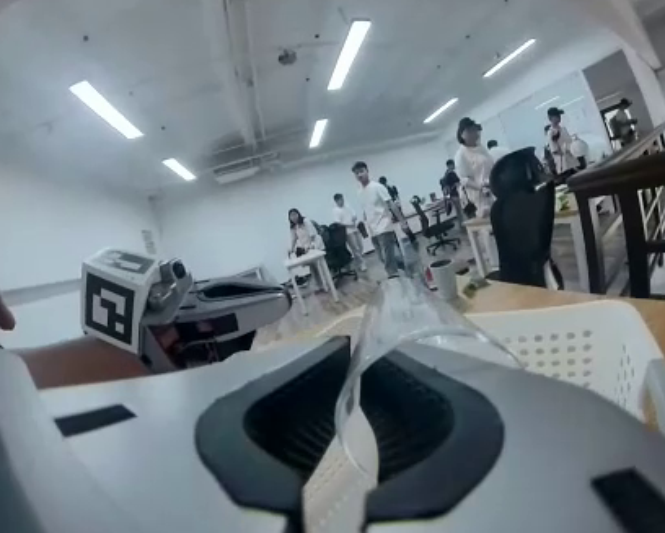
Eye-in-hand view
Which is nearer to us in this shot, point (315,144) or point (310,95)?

Point (310,95).

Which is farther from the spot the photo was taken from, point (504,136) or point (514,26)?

Point (504,136).

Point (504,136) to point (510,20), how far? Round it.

Around 2.3 meters.

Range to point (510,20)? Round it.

Around 2.2 meters.

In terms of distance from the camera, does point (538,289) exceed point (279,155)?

No.

